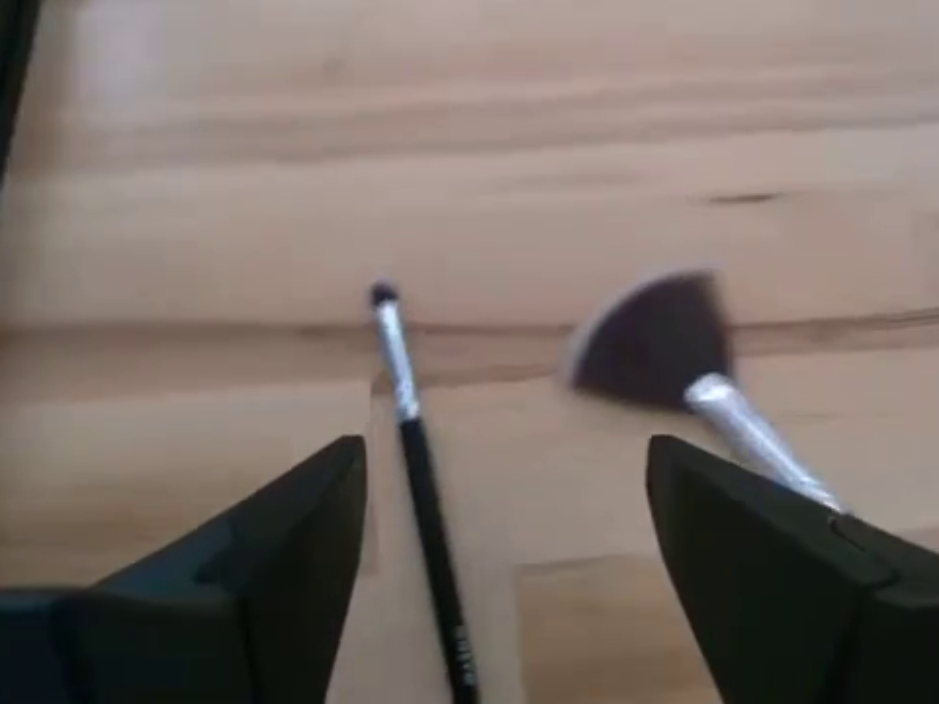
Which way should the end effector shift to line up with the thin brush near 417,487, left or right? Tell me briefly.
For the thin brush near 417,487, it's left.
Sideways distance, fingertips to the fan-headed brush near 681,372? Measure in cm. Tell me briefly.
Approximately 4.5 cm right.
Measured only along the gripper's pointing direction, how far away from the fingertips is the fan-headed brush near 681,372? Measure in cm. Tell me briefly.
Around 4.7 cm forward.
